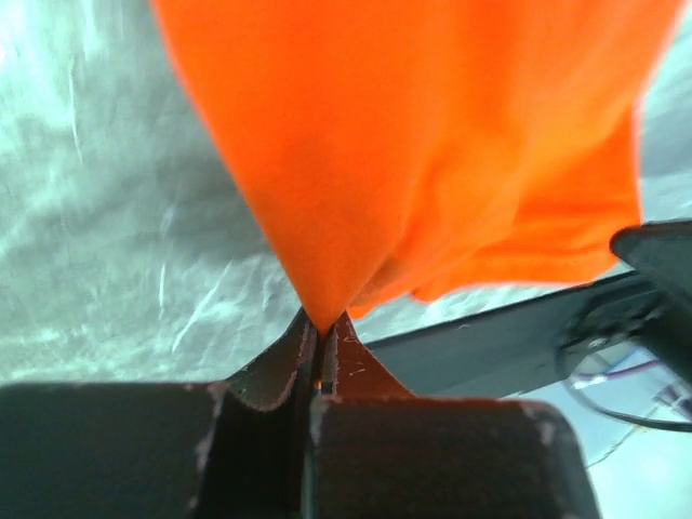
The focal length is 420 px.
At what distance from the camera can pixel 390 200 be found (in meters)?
0.150

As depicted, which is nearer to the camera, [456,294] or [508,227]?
[508,227]

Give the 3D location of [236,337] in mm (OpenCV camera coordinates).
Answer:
(-49, 35, 193)

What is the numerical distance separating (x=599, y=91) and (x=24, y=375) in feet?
0.847

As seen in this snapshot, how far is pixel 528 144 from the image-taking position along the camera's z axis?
171 mm

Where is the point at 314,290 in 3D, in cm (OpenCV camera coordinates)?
(-1.0, 1.0, 14.4)

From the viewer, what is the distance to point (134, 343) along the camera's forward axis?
6.77 inches

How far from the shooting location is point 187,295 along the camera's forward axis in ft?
0.548

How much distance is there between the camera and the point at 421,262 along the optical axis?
0.569ft

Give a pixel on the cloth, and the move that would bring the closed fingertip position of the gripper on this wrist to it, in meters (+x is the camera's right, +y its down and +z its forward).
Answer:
(433,142), offset (0.038, -0.061, 0.003)

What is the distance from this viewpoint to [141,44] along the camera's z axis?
0.360 ft

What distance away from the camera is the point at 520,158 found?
0.561ft

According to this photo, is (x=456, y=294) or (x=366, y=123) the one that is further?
(x=456, y=294)

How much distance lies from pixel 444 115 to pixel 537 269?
0.115 metres

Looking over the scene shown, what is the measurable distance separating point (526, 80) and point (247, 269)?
127mm

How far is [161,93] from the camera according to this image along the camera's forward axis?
0.119 meters

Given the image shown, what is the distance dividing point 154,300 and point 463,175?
0.129 meters

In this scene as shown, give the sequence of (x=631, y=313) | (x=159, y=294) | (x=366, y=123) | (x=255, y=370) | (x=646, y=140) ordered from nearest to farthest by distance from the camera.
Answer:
(x=255, y=370), (x=366, y=123), (x=159, y=294), (x=646, y=140), (x=631, y=313)
